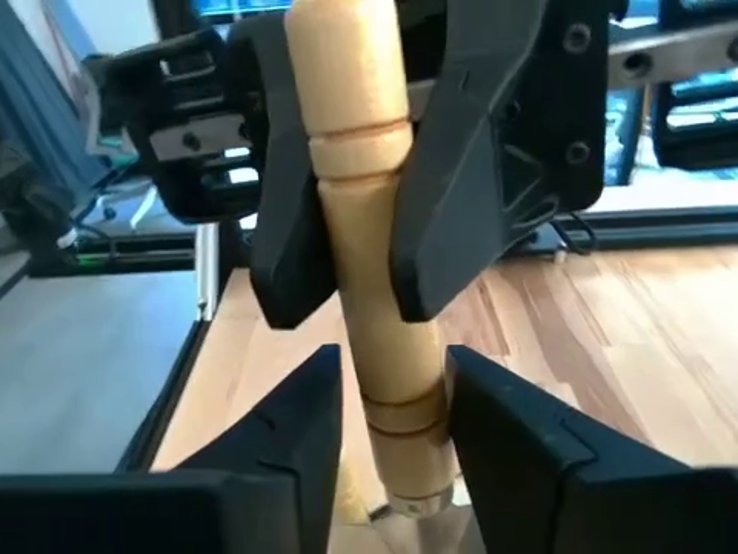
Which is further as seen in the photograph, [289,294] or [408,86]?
[408,86]

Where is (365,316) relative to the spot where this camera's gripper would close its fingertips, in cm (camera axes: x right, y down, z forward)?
(-0.8, -1.2, -2.3)

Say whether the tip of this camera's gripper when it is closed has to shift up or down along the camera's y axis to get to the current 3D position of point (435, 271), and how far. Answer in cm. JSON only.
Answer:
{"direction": "up", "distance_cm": 1.9}

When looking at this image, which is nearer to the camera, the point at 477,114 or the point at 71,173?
the point at 477,114

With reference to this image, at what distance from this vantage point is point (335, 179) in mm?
79

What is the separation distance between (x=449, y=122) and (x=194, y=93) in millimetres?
97

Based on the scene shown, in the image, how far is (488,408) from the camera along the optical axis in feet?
0.263

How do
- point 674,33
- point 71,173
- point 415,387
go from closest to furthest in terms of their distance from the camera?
point 415,387, point 674,33, point 71,173

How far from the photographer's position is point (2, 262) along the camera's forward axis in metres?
2.302

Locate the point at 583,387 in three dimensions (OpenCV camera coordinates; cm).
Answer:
(19.3, 9.9, 45.2)

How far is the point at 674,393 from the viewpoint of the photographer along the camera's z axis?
0.440m

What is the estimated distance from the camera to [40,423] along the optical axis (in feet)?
4.758

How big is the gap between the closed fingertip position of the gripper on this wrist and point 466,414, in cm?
2.3

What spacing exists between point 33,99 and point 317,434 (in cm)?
307.1

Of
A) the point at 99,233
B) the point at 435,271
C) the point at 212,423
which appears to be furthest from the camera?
the point at 99,233

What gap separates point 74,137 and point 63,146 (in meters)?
0.077

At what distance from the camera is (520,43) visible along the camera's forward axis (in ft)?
0.306

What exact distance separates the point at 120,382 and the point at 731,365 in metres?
1.617

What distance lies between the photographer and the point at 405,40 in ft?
0.429

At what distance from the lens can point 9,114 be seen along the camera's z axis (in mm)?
2339

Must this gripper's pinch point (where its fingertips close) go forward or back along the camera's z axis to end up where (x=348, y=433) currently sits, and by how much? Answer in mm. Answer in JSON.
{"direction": "forward", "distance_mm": 312}

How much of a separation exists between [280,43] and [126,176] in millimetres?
3089

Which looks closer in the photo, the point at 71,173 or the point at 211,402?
the point at 211,402

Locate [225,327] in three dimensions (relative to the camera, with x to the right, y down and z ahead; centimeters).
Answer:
(-16.0, 5.6, 54.9)

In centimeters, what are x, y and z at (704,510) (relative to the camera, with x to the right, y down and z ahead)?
(2.6, 1.8, 3.9)

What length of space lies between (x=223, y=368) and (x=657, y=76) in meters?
0.454

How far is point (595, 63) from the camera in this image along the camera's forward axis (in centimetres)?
10.6
